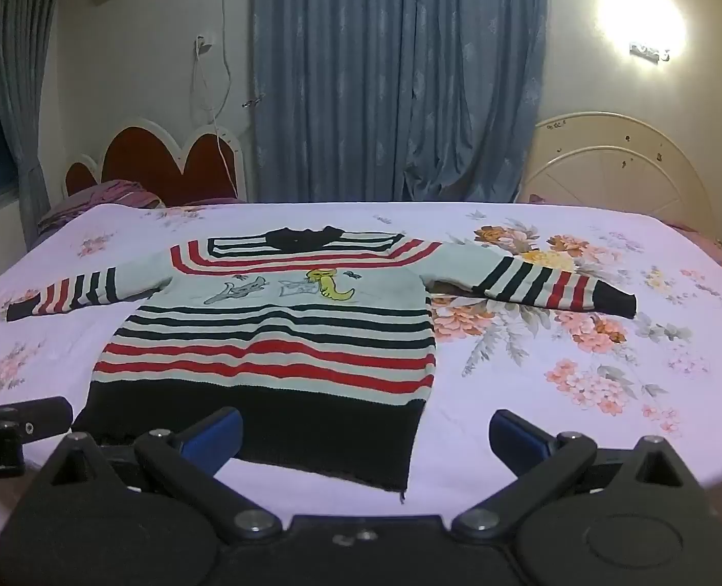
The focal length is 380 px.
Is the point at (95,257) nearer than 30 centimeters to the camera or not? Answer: No.
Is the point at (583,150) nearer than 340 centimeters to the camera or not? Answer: Yes.
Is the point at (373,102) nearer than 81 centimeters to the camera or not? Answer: No.
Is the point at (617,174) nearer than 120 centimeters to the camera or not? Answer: No.
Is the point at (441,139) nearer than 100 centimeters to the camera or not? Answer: No.
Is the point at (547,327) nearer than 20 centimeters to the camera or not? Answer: No.
